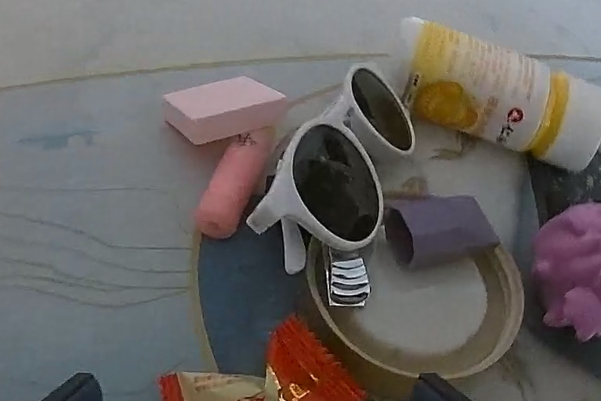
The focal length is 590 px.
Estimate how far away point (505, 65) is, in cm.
23.9
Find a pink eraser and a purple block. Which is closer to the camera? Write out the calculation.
Pink eraser: at (224, 108), depth ≈ 23.2 cm
Purple block: at (443, 230), depth ≈ 18.8 cm
Compare the depths: 18.8 < 23.2
Closer: purple block
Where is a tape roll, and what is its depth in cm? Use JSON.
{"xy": [420, 316], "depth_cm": 18.3}
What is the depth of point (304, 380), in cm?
16.5
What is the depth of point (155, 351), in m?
0.189
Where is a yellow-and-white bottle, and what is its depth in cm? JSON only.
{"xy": [498, 96], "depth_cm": 23.9}
